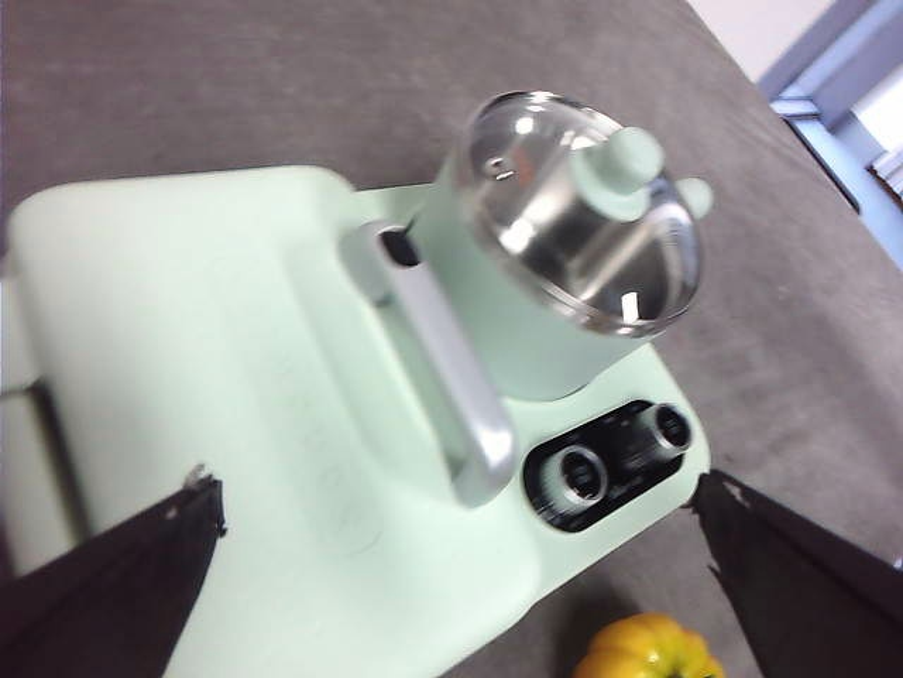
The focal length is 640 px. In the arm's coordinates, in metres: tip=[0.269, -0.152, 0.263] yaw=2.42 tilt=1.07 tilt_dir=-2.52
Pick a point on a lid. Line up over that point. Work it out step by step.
Lid: pixel (579, 212)
Spot straight below the gripper: (305, 661)
Error right in the picture ~ 0.092 m
Error up in the picture ~ 0.198 m
Picture right, in the arm's axes = (cos(yaw), sin(yaw)) = (cos(2.42), sin(2.42)) = (-0.751, 0.661)
Picture up, in the arm's axes = (-sin(yaw), cos(yaw)) = (-0.661, -0.751)
Move = error right * picture right + error up * picture up = 0.092 * (-0.751, 0.661) + 0.198 * (-0.661, -0.751) = (-0.200, -0.088) m
Goal = tip + move = (0.269, -0.152) + (-0.200, -0.088) = (0.069, -0.240) m
Distance to move = sqrt((-0.200)**2 + (-0.088)**2) = 0.219 m
Lined up to begin with (within 0.02 m)? 0.219 >= 0.02, so no
